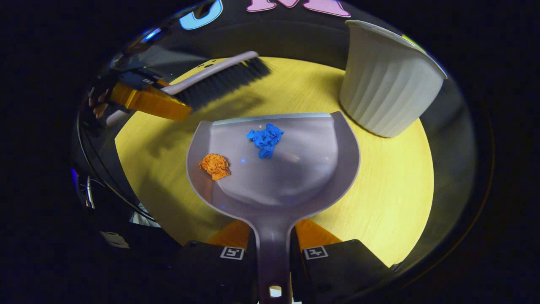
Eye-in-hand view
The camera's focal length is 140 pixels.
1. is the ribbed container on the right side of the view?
yes, upper right
2. Can you tell how far the lilac dustpan at (295, 172) is from the camera?
roughly 15.8 centimeters
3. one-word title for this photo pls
Cleanup
4. depth of the crumpled blue scrap at (264, 138) relative to the surface at (293, 191), how much more
roughly 2.4 centimeters
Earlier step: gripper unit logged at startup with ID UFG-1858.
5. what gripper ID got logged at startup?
The gripper ID logged at startup was UFG-1858.
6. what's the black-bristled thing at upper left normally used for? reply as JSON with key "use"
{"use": "sweeping up dust and debris"}
